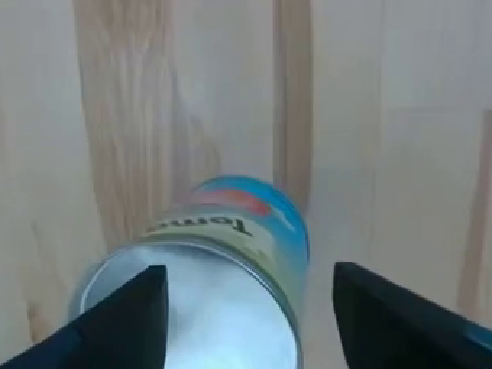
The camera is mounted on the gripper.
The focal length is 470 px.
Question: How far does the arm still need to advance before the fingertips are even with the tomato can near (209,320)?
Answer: approximately 0.007 m

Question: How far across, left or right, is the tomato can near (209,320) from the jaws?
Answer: left 0.009 m

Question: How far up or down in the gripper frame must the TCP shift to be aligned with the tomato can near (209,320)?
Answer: down 0.014 m

